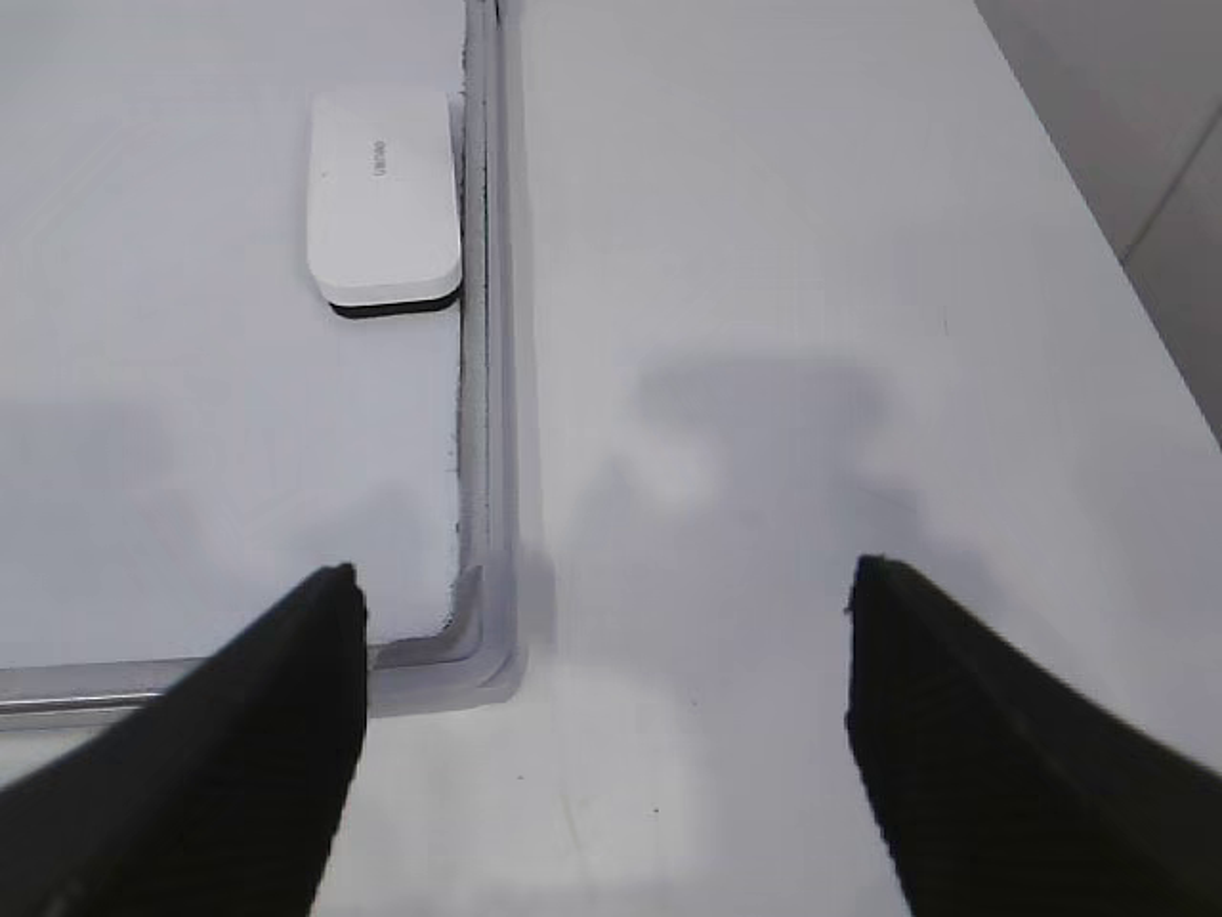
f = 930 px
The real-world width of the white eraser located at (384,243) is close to 6.4 cm.
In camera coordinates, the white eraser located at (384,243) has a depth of 39.5 cm.
